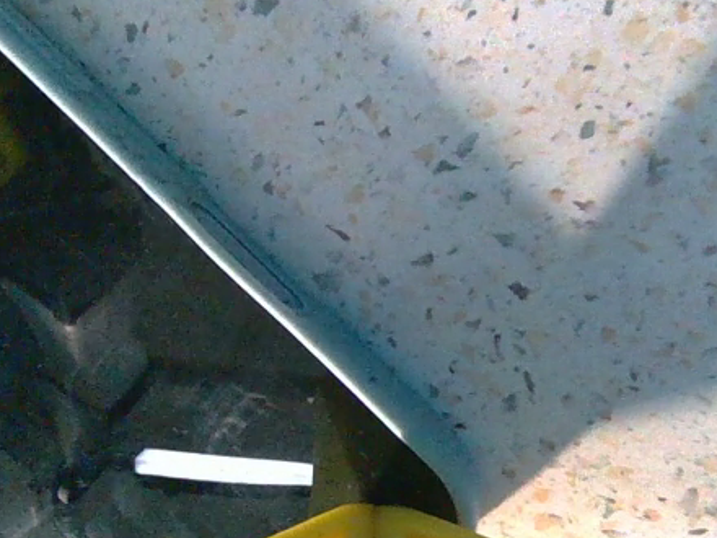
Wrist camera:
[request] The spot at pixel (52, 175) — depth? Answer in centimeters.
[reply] 9.6
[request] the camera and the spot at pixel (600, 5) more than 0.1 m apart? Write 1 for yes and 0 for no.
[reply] 0
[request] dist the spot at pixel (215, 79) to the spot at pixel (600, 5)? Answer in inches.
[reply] 2.0
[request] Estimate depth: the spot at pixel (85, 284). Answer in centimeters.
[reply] 9.9
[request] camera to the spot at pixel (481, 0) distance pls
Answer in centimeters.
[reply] 8.2
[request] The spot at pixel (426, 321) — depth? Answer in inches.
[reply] 3.6
